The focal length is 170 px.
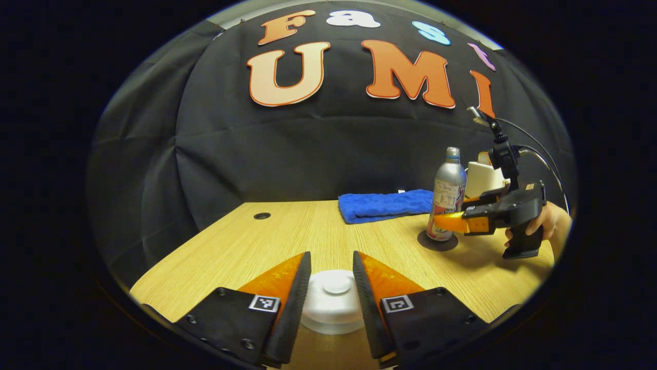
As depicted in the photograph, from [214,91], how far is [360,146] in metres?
0.641

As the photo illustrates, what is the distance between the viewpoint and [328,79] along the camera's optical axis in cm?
44.2

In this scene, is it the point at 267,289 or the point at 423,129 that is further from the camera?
the point at 423,129

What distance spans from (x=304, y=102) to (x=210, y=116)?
381 millimetres

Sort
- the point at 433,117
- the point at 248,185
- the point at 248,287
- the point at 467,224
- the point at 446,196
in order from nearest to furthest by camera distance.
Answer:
the point at 248,287
the point at 467,224
the point at 446,196
the point at 433,117
the point at 248,185

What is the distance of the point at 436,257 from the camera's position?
23.0 centimetres

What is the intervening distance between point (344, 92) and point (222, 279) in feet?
2.130

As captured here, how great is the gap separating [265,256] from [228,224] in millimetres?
239

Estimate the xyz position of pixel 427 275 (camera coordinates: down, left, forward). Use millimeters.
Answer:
(154, -156, 193)

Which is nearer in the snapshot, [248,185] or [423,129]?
[423,129]

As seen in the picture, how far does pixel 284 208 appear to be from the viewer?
1.823 ft

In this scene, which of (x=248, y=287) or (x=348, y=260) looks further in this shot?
(x=348, y=260)

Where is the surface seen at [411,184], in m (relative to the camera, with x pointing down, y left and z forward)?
(-0.024, -0.323, 0.581)

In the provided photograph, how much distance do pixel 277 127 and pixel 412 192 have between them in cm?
53.5

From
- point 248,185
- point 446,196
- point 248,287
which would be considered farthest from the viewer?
point 248,185

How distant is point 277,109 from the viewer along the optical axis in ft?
1.594

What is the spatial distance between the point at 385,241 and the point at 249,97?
675 mm

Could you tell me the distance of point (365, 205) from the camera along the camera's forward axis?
1.481 ft

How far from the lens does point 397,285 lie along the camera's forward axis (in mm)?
83

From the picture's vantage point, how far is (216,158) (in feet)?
1.716

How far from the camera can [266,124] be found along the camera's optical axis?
0.506m

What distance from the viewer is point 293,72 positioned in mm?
432

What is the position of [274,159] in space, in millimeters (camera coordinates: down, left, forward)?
(-122, 195, 557)
